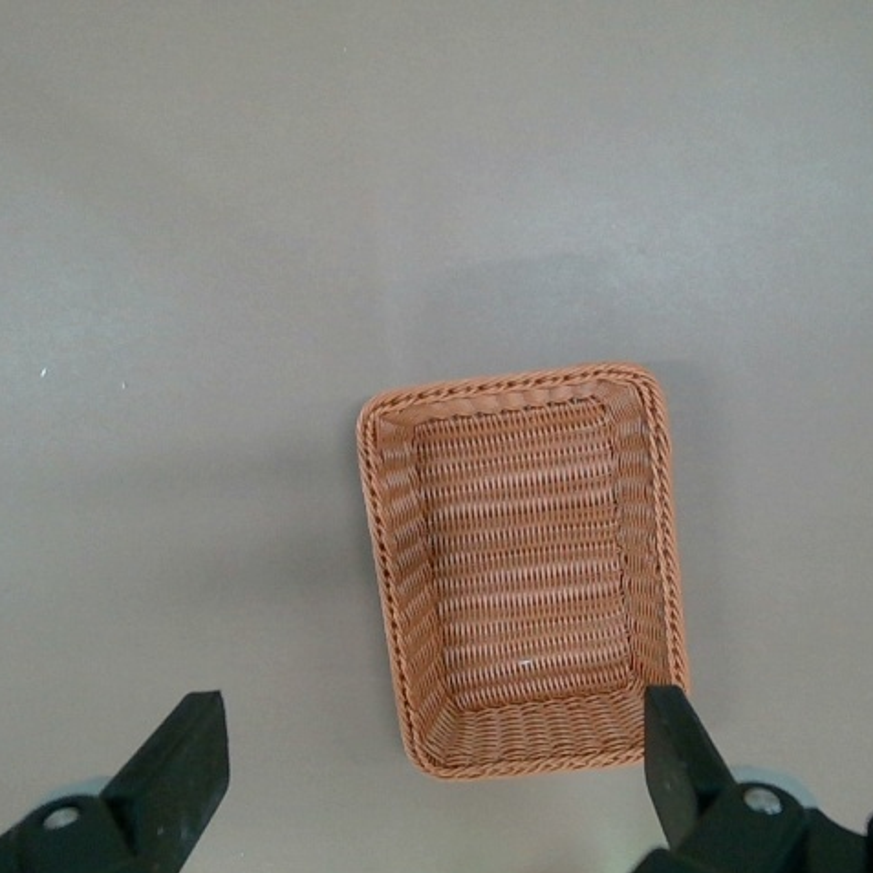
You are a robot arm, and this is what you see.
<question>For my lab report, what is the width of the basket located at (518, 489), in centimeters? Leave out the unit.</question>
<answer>24.2</answer>
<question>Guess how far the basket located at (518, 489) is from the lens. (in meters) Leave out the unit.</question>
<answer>0.623</answer>
